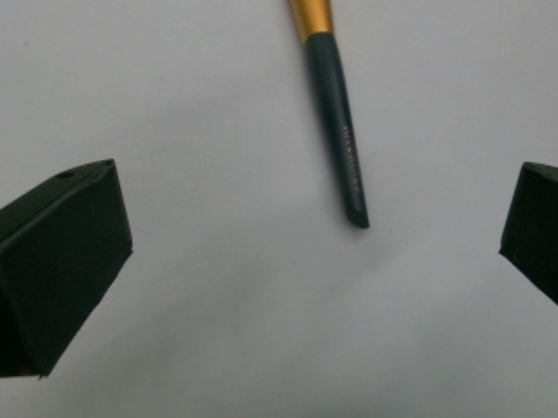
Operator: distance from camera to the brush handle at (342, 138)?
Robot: about 6.7 inches
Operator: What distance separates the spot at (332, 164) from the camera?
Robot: about 6.9 inches
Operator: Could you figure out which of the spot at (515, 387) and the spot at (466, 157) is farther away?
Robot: the spot at (466, 157)
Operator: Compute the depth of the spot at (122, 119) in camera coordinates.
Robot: about 6.7 inches
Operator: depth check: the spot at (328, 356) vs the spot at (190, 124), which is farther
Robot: the spot at (190, 124)
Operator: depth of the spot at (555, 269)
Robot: about 3.0 inches
